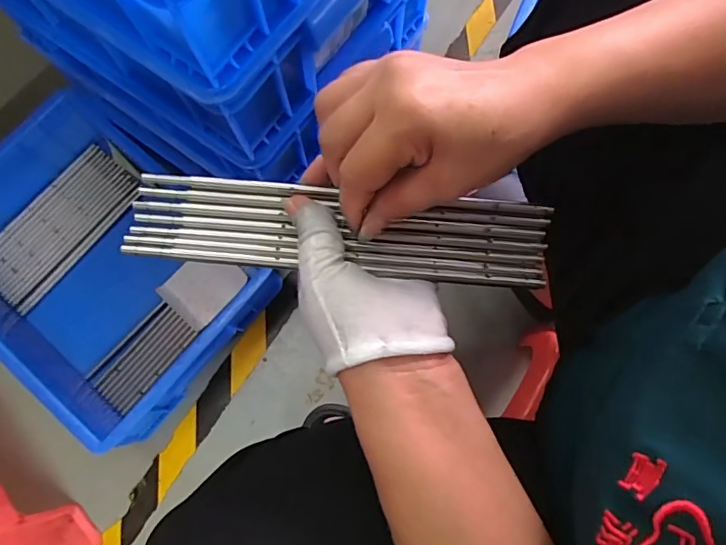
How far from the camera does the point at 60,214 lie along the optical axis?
74.6 centimetres

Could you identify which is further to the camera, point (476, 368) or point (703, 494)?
point (476, 368)

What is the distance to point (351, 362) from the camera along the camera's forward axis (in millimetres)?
250

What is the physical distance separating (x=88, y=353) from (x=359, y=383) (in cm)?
58.8

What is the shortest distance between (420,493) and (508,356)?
18.48 inches

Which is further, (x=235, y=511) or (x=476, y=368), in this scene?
(x=476, y=368)

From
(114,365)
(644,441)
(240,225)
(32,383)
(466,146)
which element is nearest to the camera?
(644,441)

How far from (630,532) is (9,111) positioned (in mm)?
960

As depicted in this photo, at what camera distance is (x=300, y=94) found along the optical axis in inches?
17.47

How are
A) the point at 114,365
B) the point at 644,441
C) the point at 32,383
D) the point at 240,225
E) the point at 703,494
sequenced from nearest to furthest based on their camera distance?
the point at 703,494
the point at 644,441
the point at 240,225
the point at 32,383
the point at 114,365

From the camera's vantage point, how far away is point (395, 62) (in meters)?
0.246

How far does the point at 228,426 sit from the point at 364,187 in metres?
0.534

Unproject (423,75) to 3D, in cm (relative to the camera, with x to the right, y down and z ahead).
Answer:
(2.9, -9.6, 24.2)

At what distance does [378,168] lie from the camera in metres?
0.246

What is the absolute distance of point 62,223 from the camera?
2.439 feet

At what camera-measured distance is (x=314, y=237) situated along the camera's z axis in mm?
277

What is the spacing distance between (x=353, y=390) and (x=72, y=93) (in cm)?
63.5

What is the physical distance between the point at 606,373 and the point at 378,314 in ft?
0.522

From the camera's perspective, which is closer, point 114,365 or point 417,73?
point 417,73

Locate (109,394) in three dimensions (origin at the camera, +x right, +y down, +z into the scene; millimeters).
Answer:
(-342, 165, 673)

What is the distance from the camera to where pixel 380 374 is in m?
0.253

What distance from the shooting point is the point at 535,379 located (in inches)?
21.78

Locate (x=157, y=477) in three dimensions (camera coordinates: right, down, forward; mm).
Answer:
(-276, 276, 670)
